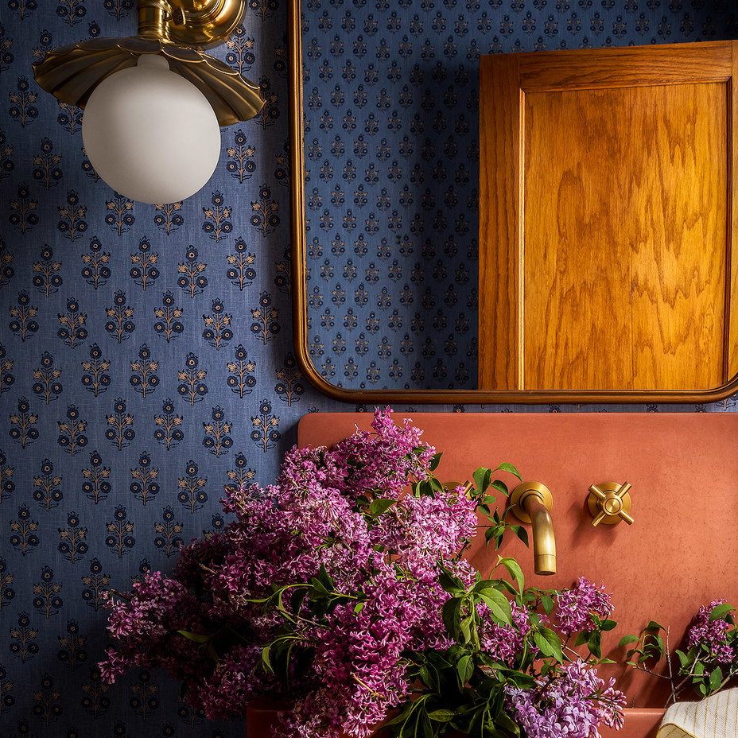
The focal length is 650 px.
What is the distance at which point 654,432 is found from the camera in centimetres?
92

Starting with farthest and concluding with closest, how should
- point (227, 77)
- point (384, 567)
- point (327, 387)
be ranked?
point (327, 387) → point (227, 77) → point (384, 567)

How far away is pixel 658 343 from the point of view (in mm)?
916

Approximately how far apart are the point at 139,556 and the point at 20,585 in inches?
7.4

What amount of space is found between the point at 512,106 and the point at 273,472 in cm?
64

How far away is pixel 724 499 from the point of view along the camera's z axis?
91 centimetres

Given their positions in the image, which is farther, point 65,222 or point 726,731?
point 65,222

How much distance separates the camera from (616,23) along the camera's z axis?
0.91 metres

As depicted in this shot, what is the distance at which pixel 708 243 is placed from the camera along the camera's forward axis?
907mm

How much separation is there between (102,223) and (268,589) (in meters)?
0.62

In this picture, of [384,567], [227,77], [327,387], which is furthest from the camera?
[327,387]

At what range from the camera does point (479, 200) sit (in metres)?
0.93

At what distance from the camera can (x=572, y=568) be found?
0.91 m

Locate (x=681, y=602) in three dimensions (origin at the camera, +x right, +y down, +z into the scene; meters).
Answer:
(0.44, 0.33, 0.90)

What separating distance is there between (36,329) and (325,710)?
0.72 m

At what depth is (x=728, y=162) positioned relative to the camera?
91cm

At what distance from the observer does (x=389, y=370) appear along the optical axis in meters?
0.95

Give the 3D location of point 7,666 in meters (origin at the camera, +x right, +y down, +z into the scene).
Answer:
(-0.54, 0.44, 0.99)

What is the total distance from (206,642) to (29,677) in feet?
1.37

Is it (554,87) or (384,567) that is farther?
(554,87)

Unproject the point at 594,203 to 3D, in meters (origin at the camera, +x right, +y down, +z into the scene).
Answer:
(0.32, -0.24, 0.92)

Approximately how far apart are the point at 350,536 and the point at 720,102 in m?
0.79
